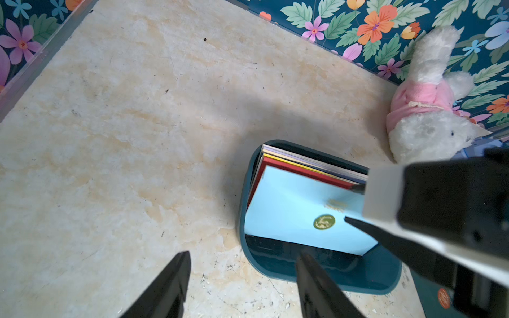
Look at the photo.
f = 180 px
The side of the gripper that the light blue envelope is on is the right.
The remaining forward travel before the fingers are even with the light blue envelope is 0.10 metres.
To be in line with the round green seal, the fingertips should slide 0.10 metres right.
